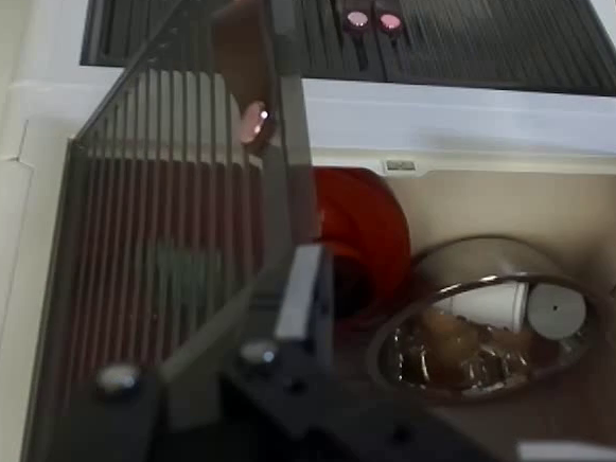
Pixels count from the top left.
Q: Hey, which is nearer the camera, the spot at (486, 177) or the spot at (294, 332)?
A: spot at (294, 332)
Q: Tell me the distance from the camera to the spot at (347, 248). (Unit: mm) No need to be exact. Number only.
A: 542
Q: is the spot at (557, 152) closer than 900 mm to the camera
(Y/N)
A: Y
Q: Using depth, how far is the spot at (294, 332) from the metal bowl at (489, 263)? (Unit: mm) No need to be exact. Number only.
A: 467
